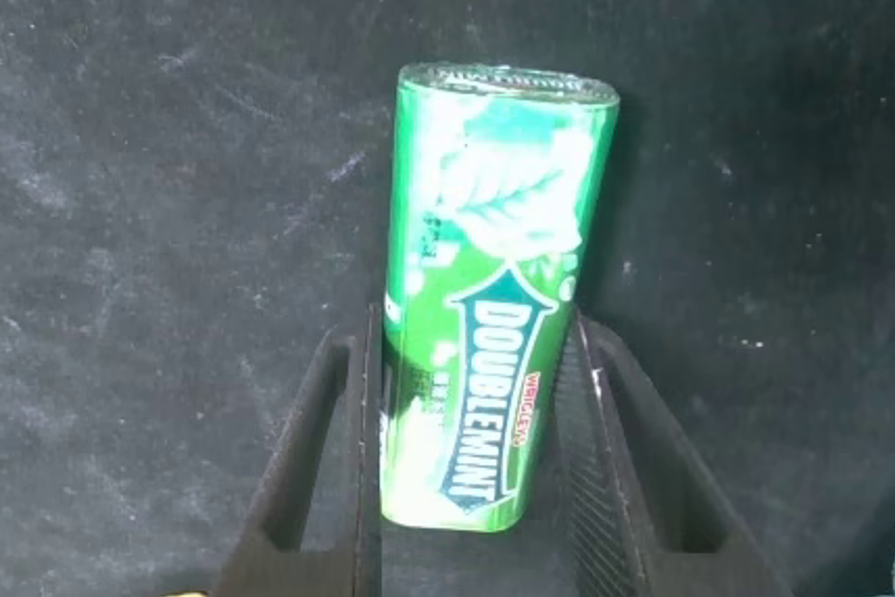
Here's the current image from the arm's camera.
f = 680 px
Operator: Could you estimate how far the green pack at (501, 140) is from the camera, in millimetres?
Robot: About 93 millimetres
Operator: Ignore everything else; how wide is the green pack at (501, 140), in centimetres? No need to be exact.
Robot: About 3 centimetres
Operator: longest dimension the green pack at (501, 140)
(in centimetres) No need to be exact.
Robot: About 8 centimetres
